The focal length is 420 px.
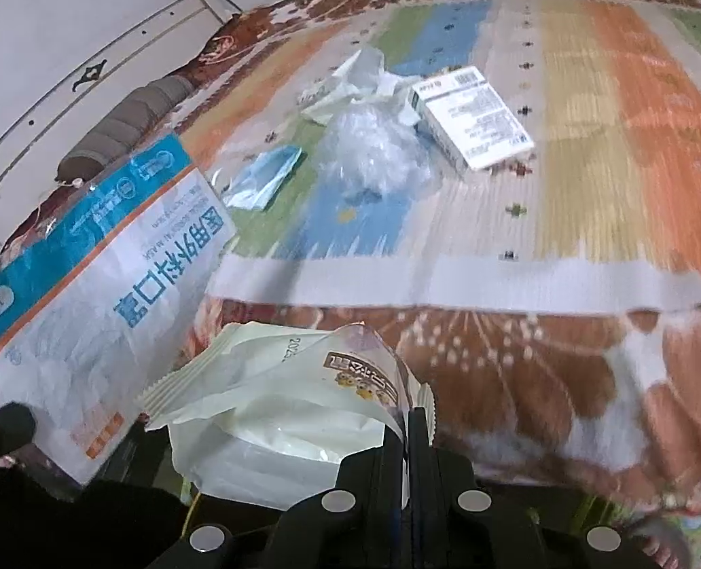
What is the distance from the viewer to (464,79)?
1.097ft

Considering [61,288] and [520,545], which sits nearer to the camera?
[520,545]

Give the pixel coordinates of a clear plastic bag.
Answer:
(371, 149)

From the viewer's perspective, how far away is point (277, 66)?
805mm

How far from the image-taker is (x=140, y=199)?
0.639 ft

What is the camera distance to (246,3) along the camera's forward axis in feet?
4.241

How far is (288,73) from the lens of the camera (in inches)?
29.11

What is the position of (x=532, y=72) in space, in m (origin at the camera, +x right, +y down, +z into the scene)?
(0.218, -0.273, 0.441)

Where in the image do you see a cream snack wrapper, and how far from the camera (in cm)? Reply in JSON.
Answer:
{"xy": [283, 413], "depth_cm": 11.5}

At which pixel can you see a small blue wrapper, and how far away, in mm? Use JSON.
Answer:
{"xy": [263, 176], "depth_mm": 436}

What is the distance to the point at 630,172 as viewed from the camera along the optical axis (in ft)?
0.935

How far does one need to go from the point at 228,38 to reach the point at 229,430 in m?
1.409

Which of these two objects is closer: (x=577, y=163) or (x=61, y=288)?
(x=61, y=288)

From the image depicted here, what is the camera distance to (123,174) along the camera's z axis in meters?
0.191

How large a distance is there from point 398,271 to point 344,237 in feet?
0.223

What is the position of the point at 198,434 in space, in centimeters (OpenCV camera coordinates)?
(-4.9, 4.6, 11.8)

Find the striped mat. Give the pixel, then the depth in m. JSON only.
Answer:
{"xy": [643, 162], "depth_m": 0.289}

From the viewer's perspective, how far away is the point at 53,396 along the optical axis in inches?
5.65

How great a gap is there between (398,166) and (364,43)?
0.546 m

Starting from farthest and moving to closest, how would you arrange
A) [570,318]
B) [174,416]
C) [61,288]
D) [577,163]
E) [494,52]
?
[494,52] > [577,163] > [570,318] > [61,288] > [174,416]

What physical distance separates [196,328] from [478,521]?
336mm

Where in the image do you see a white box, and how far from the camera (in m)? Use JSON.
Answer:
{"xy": [473, 115], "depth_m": 0.326}
